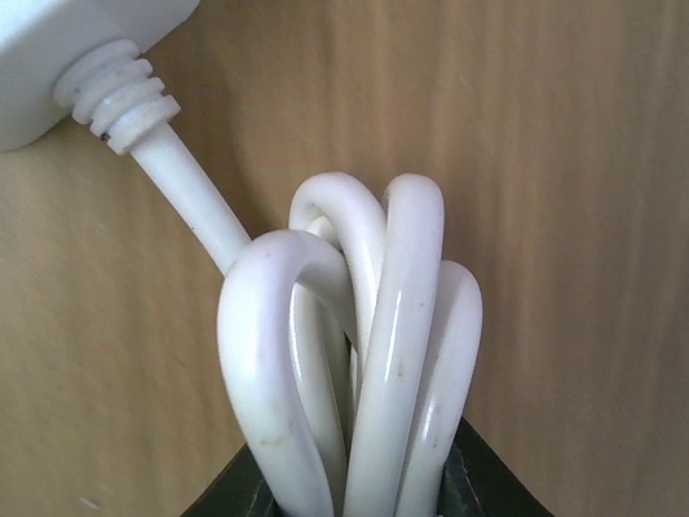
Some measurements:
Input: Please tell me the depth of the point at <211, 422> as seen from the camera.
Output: 9.5 centimeters
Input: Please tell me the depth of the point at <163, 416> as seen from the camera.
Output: 9.3 centimeters
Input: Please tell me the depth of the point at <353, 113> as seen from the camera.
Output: 9.0 centimeters
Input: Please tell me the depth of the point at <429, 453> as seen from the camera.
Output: 6.6 centimeters
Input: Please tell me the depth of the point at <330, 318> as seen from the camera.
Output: 8.0 centimeters
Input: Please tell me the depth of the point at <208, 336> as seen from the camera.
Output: 9.2 centimeters
